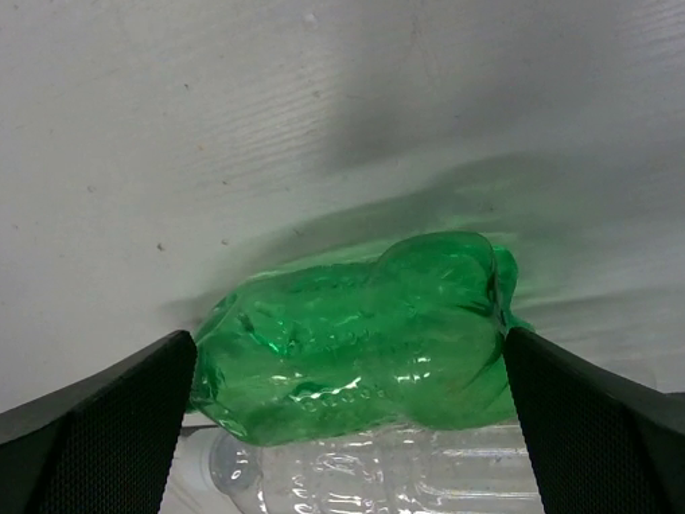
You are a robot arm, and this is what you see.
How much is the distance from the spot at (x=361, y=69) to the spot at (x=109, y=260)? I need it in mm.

They're about 148 mm apart.

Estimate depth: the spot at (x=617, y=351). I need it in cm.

I'd estimate 19.0 cm.

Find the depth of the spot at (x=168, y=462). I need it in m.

Roughly 0.128 m.

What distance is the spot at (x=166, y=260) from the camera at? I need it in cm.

22.7 cm from the camera.

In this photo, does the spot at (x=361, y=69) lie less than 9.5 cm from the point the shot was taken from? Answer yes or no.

no

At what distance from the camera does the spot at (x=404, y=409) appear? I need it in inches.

Close to 6.0 in.

